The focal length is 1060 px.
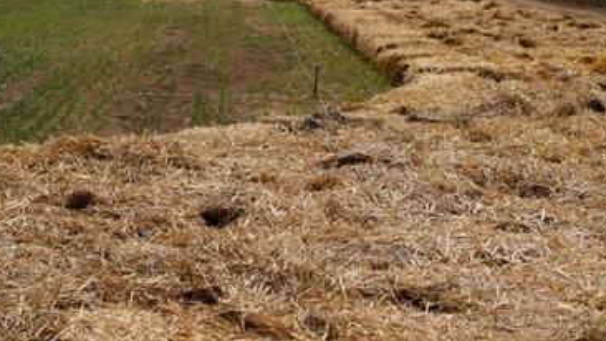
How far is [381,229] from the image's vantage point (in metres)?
6.92

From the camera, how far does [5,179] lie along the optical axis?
7.63 metres

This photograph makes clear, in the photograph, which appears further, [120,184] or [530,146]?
[530,146]

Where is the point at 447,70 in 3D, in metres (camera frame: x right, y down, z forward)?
(2.11, -1.46, 15.39)

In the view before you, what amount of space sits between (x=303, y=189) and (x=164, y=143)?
64.7 inches

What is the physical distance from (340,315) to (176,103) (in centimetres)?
1015

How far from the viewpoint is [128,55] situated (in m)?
20.4

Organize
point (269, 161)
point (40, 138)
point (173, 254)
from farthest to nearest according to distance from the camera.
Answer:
point (40, 138)
point (269, 161)
point (173, 254)

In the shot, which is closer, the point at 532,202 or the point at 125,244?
the point at 125,244

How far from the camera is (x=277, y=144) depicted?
9350mm

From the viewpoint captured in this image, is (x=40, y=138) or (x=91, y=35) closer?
(x=40, y=138)

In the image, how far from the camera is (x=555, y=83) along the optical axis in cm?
1339

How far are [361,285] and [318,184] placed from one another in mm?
2023

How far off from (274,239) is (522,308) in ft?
5.28

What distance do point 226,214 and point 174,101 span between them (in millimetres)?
8555

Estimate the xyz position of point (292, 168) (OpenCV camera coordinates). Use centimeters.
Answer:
(-9, -2, 847)

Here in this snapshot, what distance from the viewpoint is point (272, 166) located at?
8464mm

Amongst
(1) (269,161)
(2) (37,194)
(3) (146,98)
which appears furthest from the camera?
(3) (146,98)

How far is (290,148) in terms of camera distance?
923cm

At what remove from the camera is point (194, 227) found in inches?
266

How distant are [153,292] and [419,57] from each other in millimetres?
12262

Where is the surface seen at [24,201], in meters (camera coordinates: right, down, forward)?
(-1.88, 0.21, 7.13)

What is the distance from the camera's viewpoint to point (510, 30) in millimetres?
21646
